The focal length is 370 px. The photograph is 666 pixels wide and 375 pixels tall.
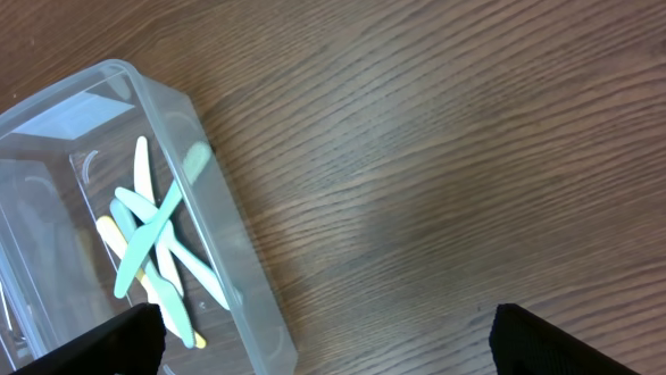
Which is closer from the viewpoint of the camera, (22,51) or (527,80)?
(527,80)

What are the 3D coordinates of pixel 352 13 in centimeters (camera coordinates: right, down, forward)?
(1.8, -15.7, 33.3)

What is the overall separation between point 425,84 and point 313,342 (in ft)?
0.88

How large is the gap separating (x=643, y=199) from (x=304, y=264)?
0.975 feet

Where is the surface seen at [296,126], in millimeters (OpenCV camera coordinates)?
(-35, -58, 351)

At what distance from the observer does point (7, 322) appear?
0.43 meters

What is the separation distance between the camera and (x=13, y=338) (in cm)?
42.7

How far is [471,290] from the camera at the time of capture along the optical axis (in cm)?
33.8

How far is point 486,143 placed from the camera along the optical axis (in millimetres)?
325

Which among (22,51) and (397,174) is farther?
(22,51)

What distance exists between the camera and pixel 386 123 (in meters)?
0.34

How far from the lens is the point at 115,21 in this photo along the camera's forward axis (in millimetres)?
371

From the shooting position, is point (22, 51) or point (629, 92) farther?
point (22, 51)

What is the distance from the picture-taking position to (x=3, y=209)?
31.7 cm

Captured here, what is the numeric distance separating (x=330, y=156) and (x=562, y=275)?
230mm

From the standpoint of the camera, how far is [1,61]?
0.40 m

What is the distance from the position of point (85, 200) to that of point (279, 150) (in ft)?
0.75

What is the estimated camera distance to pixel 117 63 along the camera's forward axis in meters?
0.27

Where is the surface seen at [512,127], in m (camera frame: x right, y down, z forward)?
(0.154, -0.051, 0.321)

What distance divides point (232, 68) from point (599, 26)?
1.044 ft

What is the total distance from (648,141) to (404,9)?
0.749 ft
